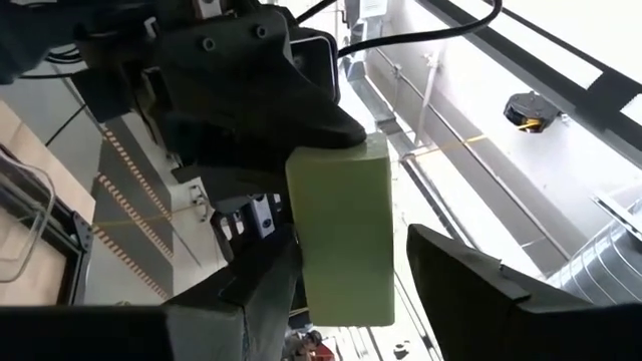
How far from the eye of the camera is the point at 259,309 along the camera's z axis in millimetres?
63

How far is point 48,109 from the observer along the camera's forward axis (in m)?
2.183

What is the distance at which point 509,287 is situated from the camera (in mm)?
64

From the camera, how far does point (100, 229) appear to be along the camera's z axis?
2460mm

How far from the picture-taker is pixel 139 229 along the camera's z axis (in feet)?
10.010

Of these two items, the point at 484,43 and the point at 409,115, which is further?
the point at 409,115

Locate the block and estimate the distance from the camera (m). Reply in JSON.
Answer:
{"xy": [341, 231], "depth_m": 0.099}

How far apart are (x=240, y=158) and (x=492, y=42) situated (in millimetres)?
1718

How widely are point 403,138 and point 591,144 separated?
7.204ft

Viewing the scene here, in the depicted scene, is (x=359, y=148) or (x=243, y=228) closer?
(x=359, y=148)

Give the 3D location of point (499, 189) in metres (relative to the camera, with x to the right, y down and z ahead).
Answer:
(1.642, 0.059, 3.054)

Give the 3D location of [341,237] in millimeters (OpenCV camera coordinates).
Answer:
(5, 17, 100)

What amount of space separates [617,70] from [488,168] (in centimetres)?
213.2

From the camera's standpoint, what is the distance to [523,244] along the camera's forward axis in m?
2.988

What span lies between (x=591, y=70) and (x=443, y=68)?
7.309 ft

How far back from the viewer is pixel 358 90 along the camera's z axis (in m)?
4.683

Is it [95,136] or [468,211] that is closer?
[95,136]

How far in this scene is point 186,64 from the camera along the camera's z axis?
0.122 meters
